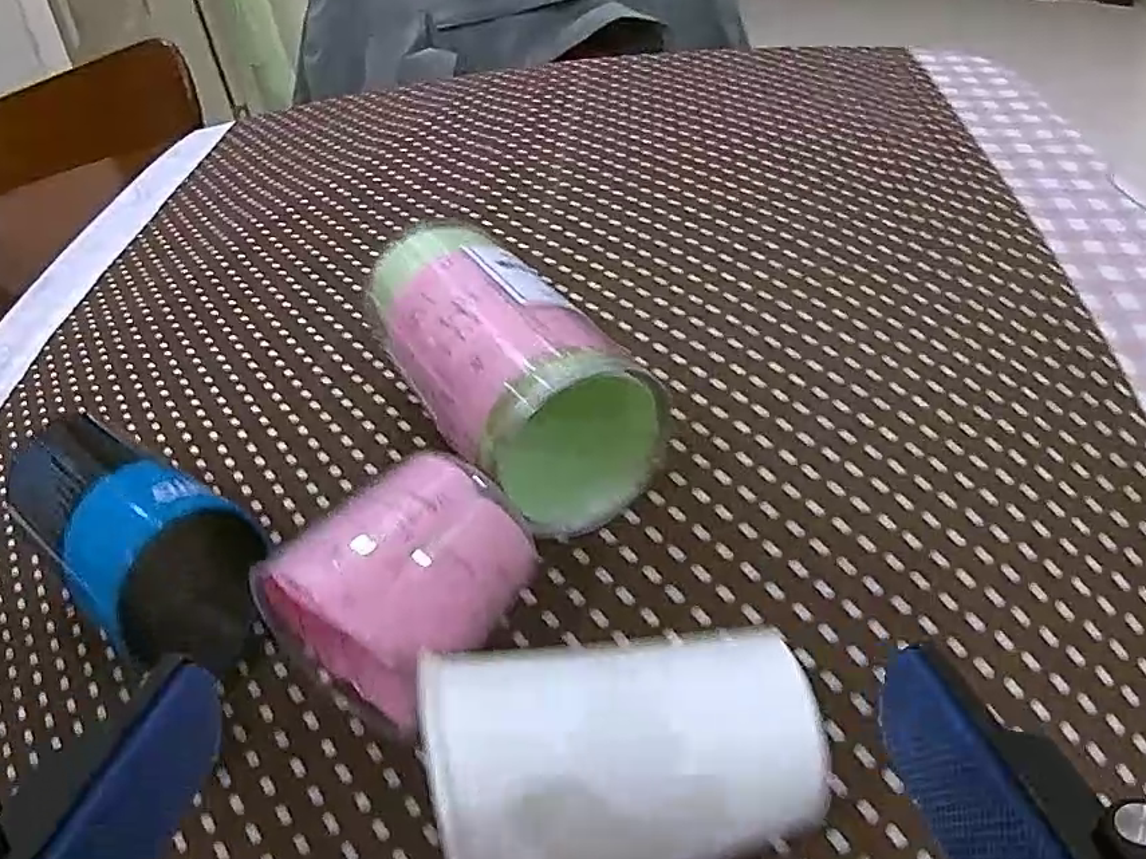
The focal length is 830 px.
Hey, how wide's the pink cup at (421, 566) (inches)? Leave out the unit.
Answer:
2.3
Determine the distance from the pink cup at (421, 566) to the white paper cup at (585, 771). Measure in inches. Leave out the unit.
Answer:
3.1
